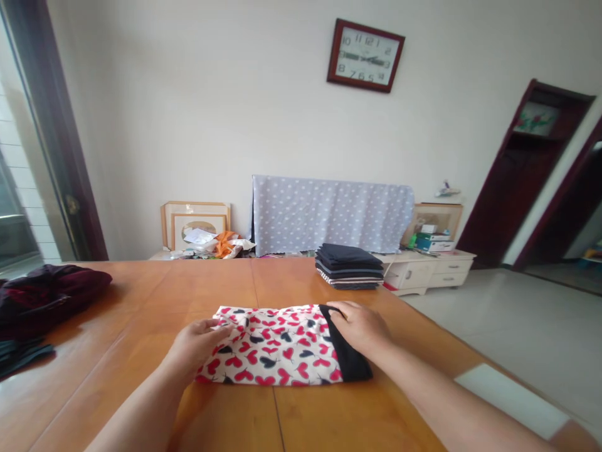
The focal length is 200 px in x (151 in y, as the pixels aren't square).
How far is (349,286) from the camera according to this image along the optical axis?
67.5 centimetres

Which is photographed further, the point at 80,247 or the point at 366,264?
the point at 80,247

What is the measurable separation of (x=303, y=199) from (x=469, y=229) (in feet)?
7.75

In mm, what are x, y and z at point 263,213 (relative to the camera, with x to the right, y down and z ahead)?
(-265, -114, 1365)

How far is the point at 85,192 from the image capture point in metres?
1.07

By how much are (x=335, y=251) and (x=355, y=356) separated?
1.273ft

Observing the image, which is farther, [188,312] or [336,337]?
[188,312]

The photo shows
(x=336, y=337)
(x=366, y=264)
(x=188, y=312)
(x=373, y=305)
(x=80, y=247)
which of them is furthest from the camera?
(x=80, y=247)

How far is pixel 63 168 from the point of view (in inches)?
37.85

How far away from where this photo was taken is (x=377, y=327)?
0.36 meters

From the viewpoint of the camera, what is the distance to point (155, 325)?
419mm

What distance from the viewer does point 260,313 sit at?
478 mm

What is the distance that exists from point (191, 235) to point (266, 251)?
0.60 metres

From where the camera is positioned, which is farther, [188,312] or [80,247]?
[80,247]

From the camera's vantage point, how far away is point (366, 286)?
0.69m

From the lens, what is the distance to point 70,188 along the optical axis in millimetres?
1003

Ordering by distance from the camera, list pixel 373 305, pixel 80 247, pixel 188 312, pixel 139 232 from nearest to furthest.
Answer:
pixel 188 312, pixel 373 305, pixel 80 247, pixel 139 232

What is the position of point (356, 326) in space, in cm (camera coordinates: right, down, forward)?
(9.8, 23.9, 36.3)

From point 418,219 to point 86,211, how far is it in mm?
2748

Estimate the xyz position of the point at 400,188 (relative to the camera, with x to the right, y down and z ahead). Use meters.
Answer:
(0.788, -0.398, 1.734)

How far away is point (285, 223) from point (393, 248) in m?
1.06

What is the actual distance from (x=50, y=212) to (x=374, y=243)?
2.25m

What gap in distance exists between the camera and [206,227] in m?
1.50
